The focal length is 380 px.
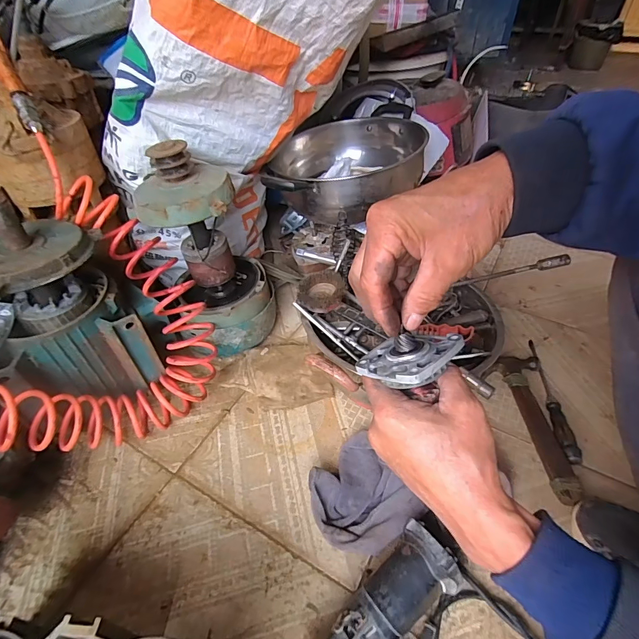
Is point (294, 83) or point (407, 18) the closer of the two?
point (294, 83)

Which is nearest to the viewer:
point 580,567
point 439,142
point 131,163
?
point 580,567

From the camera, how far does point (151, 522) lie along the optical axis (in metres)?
0.531

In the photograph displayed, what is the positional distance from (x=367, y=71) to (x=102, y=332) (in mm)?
1144

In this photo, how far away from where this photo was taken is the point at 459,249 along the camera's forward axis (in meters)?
0.240

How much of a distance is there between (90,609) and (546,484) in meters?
0.612

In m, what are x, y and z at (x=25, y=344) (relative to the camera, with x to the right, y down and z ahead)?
(-0.386, 0.032, 0.504)

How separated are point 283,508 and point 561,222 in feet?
1.582

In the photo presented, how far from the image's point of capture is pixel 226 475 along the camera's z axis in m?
0.572

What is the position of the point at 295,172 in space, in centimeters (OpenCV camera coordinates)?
(-5.3, -33.3, 84.8)

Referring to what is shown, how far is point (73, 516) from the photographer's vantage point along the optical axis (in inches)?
21.18

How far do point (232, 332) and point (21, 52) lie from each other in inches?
27.93

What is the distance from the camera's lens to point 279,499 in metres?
0.544

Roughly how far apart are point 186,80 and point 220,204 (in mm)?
160

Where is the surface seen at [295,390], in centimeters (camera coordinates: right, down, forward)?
(-4.1, 12.0, 65.2)

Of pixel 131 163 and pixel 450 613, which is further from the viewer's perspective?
pixel 131 163

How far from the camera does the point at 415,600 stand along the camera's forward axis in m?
0.410

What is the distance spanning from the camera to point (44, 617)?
45.8 centimetres

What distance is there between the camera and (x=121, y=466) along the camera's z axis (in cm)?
58.8

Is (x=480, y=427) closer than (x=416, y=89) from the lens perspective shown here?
Yes

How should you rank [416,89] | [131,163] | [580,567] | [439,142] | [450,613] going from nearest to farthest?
1. [580,567]
2. [450,613]
3. [131,163]
4. [439,142]
5. [416,89]

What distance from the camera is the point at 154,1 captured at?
1.402 ft

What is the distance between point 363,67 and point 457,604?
4.423 ft
